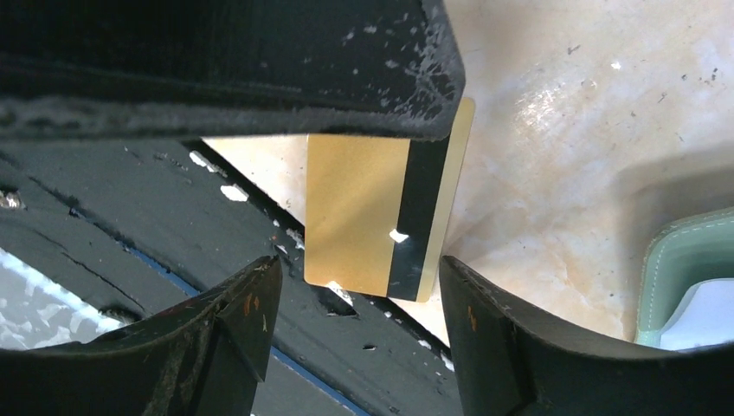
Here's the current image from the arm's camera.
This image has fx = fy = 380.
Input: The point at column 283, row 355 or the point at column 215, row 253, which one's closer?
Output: the point at column 215, row 253
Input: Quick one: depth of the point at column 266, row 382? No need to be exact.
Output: 8 in
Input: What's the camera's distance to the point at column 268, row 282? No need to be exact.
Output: 5 in
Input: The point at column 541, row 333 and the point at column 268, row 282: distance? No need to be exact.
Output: 3 in
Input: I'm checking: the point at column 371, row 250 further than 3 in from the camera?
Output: yes
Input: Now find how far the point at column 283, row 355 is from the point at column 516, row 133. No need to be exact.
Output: 6 in
